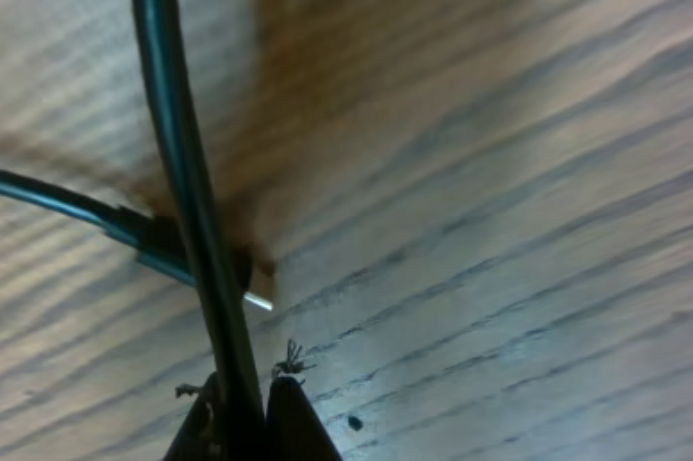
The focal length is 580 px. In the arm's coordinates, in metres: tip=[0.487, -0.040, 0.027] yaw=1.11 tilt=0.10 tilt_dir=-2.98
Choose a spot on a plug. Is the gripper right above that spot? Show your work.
Plug: at (166, 251)
Where the gripper would land: (274, 304)
Gap right in the picture ≈ -0.022 m
Gap up in the picture ≈ 0.013 m
Picture right, in the arm's axes = (cos(yaw), sin(yaw)) = (cos(1.11), sin(1.11)) = (0.445, 0.896)
Picture up, in the arm's axes = (-sin(yaw), cos(yaw)) = (-0.896, 0.445)
Move = gap right × picture right + gap up × picture up = -0.022 × (0.445, 0.896) + 0.013 × (-0.896, 0.445) = (-0.021, -0.014) m
Goal = tip + move = (0.487, -0.040) + (-0.021, -0.014) = (0.466, -0.054) m
Length of the move = √((-0.021)² + (-0.014)²) = 0.025 m
Lined up (within 0.02 m)? 0.025 ≥ 0.02, so no
